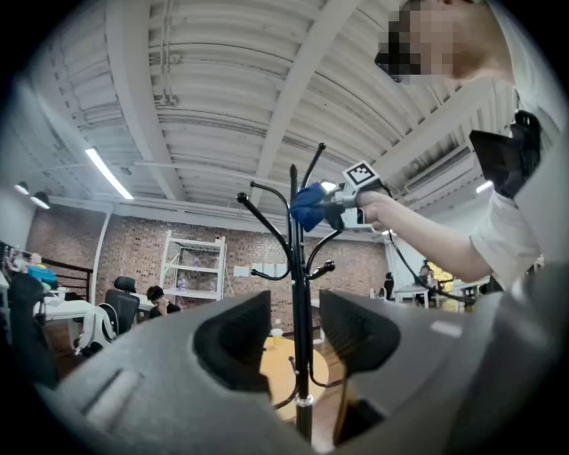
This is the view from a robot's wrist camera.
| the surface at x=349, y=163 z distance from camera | 66.6 in |
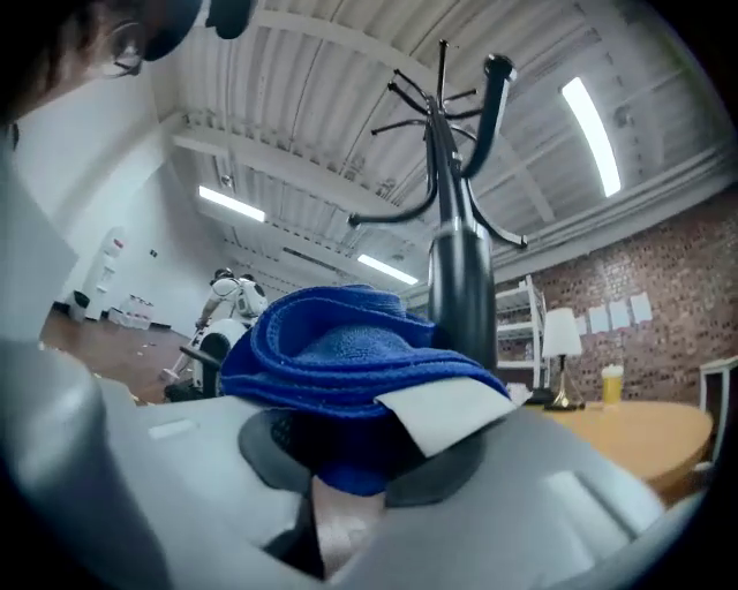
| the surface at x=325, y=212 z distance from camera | 100.3 in |
